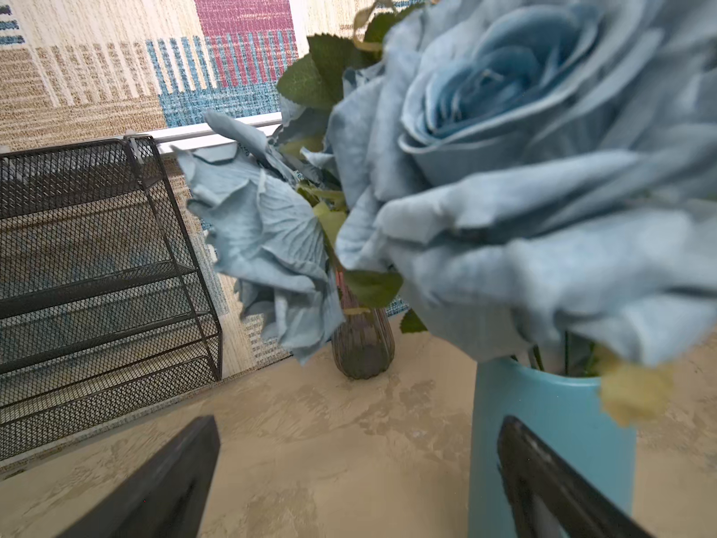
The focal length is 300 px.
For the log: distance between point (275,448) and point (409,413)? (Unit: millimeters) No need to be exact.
around 179mm
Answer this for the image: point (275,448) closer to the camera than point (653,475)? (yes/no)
no
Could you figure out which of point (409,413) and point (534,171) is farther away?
point (409,413)
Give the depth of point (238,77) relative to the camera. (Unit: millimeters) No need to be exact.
around 440mm
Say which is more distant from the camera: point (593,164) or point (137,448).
point (137,448)
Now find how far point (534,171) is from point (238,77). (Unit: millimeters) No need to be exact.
around 502mm
